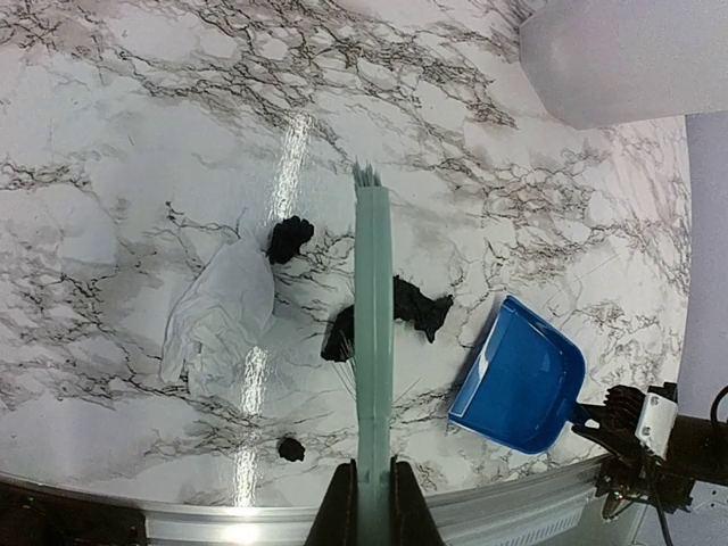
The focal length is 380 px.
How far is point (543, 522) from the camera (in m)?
0.419
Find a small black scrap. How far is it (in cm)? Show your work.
Position in the image: (294, 232)
Edges: (270, 259), (304, 219)
Span in pixels = sqrt((304 - 270)^2 + (259 - 219)^2) = 52 px
Physical span ≈ 3.7 cm
Depth = focal length * physical span / span in pixels = 380 * 3.7 / 52 = 27.0 cm
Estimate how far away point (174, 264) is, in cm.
23.9
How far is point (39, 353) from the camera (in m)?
0.197
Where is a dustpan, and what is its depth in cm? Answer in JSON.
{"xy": [516, 397], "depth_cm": 34.4}
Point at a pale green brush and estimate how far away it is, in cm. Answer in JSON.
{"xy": [372, 241], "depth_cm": 9.7}
